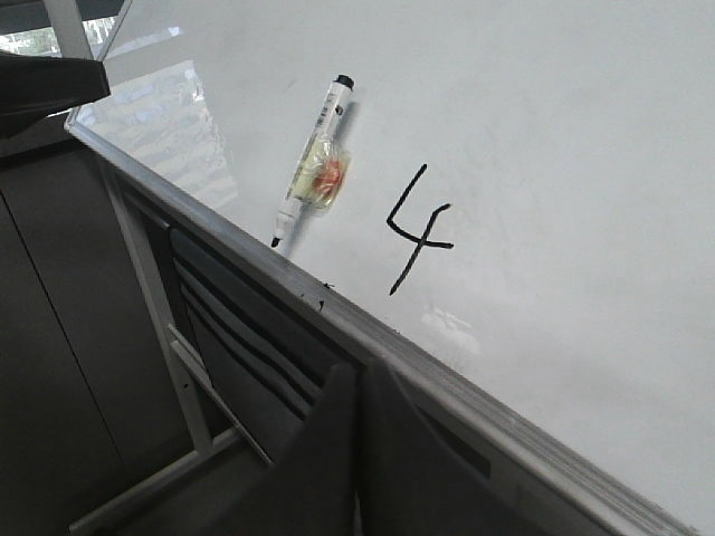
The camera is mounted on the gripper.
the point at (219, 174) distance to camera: 497 millimeters
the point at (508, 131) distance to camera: 313 millimeters
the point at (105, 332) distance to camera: 1004 millimeters
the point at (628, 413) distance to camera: 234 millimeters
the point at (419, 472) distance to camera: 73 millimeters
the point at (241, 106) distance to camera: 504 millimeters
